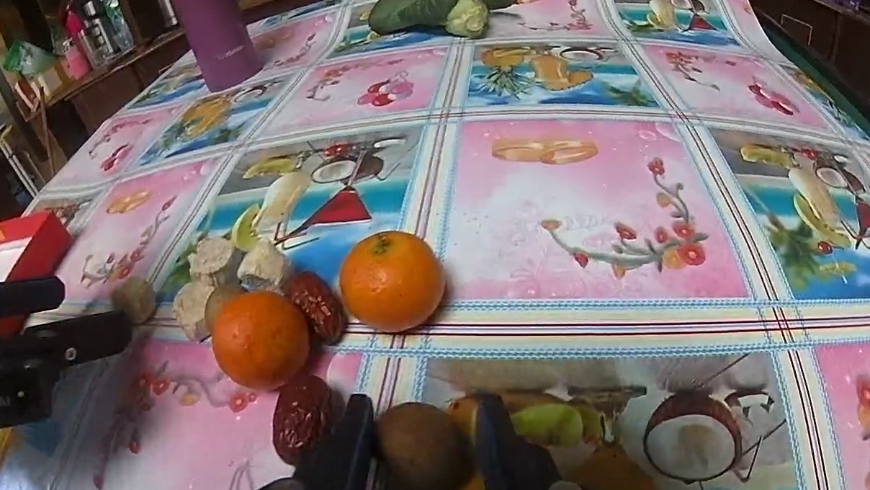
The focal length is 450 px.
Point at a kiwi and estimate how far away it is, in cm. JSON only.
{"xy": [425, 448], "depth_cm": 10.9}
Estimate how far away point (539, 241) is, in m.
0.17
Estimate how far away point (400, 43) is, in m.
0.37
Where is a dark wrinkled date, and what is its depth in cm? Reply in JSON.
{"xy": [305, 409], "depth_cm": 12.6}
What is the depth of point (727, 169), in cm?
18.3
